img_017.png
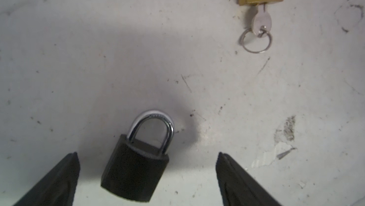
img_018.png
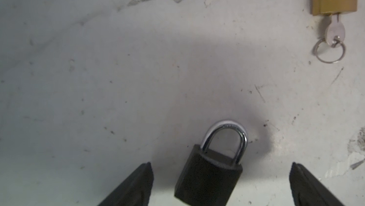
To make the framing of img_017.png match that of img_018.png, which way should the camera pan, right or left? left
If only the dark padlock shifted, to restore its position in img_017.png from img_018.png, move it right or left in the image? left
